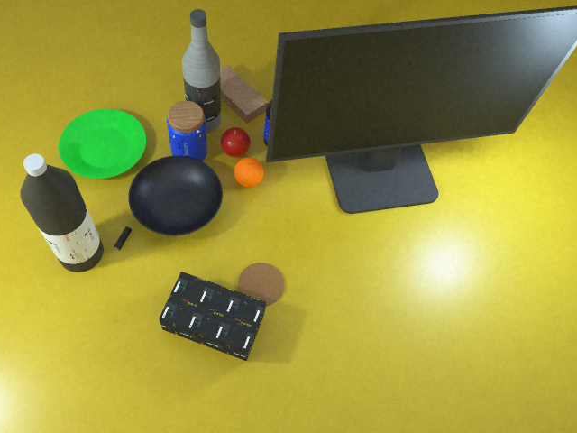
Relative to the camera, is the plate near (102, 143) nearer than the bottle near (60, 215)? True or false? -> false
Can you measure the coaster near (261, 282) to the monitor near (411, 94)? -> approximately 445 millimeters
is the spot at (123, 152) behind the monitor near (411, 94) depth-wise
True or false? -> true
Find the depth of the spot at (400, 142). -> approximately 1141 millimeters
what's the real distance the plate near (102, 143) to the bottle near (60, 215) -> approximately 367 millimeters
